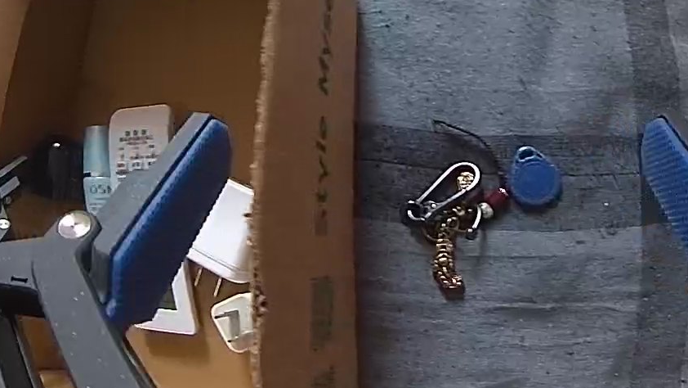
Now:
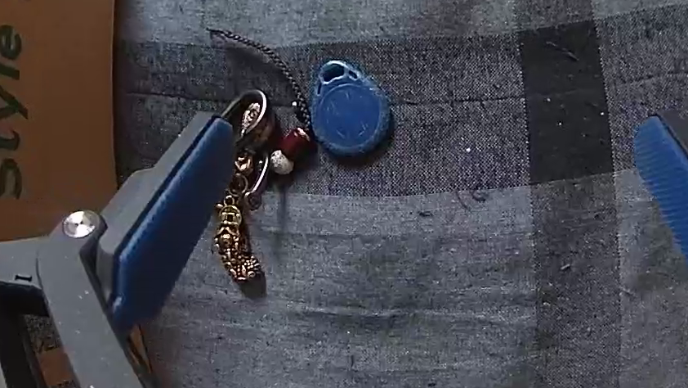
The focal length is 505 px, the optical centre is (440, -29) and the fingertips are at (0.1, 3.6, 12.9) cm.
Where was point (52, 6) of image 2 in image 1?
[336, 99]
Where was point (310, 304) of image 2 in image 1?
[498, 302]
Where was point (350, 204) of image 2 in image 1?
[532, 236]
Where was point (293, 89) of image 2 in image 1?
[497, 163]
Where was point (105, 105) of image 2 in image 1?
[351, 168]
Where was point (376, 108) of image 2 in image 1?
[554, 177]
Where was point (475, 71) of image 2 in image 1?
[610, 157]
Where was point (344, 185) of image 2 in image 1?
[528, 224]
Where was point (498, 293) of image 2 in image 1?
[619, 290]
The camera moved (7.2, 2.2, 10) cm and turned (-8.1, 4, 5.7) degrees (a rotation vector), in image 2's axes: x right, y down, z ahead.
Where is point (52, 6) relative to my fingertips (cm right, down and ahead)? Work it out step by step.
Match in image 1: (336, 99)
Lens distortion: too large to triangulate
Depth by eye ≈ 13.5 cm
Right of the camera ≈ -13.3 cm
Down from the camera ≈ 1.2 cm
From the fingertips = (right, down, depth) - fingertips = (-13.3, 1.2, 13.5) - (0.1, 3.6, 12.9) = (-13.4, -2.4, 0.6) cm
Is that point where the fingertips would close? no
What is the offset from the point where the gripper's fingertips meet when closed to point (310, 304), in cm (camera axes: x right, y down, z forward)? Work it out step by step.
Match in image 1: (498, 302)
Lens distortion: too large to triangulate
Depth by eye ≈ 13.7 cm
Right of the camera ≈ -4.3 cm
Down from the camera ≈ 11.0 cm
From the fingertips = (right, down, depth) - fingertips = (-4.3, 11.0, 13.7) - (0.1, 3.6, 12.9) = (-4.4, 7.4, 0.8) cm
Is that point where the fingertips would close? no
